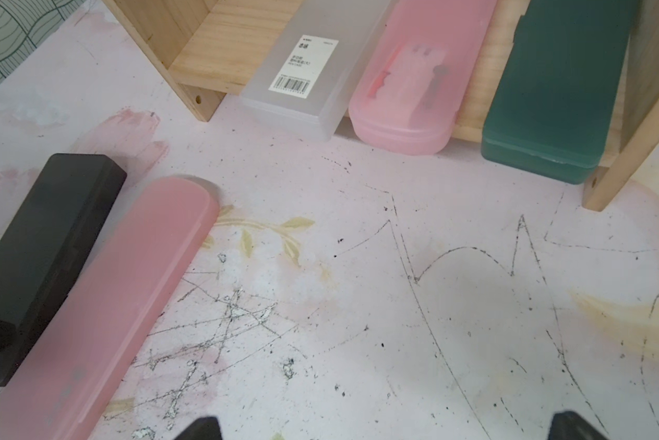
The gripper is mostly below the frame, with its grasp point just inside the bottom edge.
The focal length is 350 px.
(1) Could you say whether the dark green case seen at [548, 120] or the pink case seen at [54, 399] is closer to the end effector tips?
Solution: The dark green case.
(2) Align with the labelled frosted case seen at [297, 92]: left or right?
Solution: Left.
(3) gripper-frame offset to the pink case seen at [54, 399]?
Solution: 9.3 inches left, 4.9 inches down, 4.4 inches forward.
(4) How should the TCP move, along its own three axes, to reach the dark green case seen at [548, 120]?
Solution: 3.9 inches right, 2.0 inches up, 6.1 inches forward.
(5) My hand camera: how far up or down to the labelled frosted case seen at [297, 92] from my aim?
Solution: 2.4 inches up.
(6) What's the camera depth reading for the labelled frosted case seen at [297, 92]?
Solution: About 9.7 inches.
